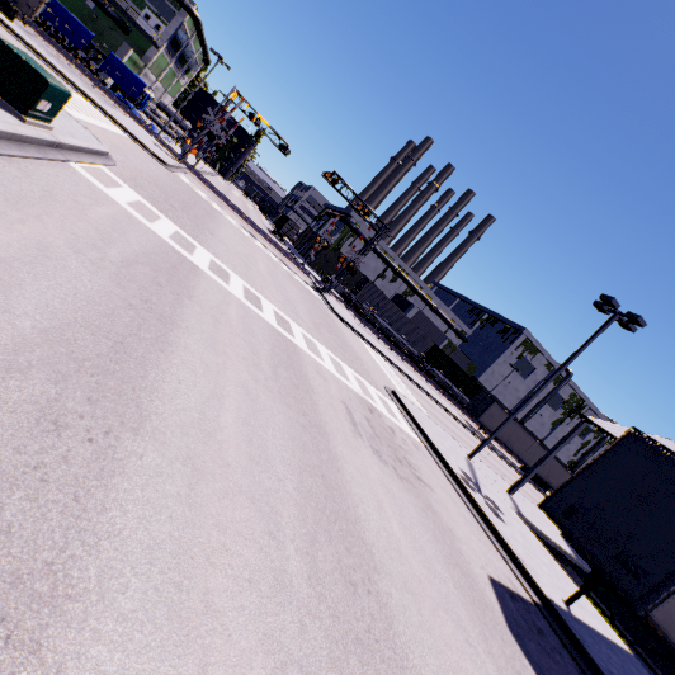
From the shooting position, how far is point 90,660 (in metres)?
2.41

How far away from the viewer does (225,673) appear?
2983 millimetres

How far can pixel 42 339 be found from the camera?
4181 millimetres

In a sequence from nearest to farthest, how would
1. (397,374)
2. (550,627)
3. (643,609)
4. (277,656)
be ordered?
(277,656), (643,609), (550,627), (397,374)

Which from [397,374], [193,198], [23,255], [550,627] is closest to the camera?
[23,255]

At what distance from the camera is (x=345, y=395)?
12677mm

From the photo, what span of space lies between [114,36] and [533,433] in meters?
82.9

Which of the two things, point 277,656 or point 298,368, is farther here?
point 298,368

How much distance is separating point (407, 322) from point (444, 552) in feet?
141

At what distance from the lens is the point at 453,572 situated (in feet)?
25.7

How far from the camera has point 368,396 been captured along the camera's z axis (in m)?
15.3

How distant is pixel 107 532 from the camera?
10.2ft

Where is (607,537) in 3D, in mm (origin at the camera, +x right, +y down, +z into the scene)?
(5456, 4027, 8616)

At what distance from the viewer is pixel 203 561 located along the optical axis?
359 centimetres

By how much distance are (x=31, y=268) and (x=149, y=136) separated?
32422 millimetres

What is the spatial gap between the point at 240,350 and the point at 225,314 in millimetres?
1672

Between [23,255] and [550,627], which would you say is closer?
[23,255]

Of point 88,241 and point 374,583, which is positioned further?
point 88,241

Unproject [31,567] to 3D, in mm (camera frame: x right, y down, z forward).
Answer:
(-1899, 1418, 2530)

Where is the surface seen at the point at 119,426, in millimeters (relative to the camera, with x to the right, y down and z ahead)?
(-2191, 889, 4064)

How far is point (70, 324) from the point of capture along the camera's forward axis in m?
4.75

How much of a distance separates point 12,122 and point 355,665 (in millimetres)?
11148

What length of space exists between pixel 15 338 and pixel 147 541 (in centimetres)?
238
